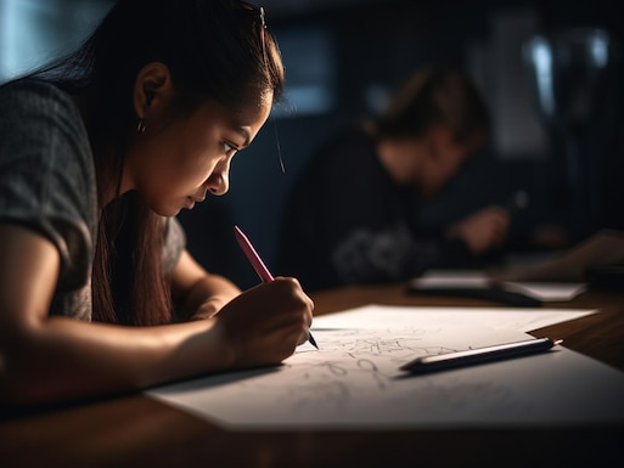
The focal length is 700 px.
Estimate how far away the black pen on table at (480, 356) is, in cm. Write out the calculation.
Endpoints: (399, 369), (562, 342)
Actual size ≈ 14.4 cm
Size in the image = sqrt((562 - 399)^2 + (369 - 342)^2) = 165 px
Distance = focal length * actual size / size in the image = 700 * 14.4 / 165 = 61.1 cm
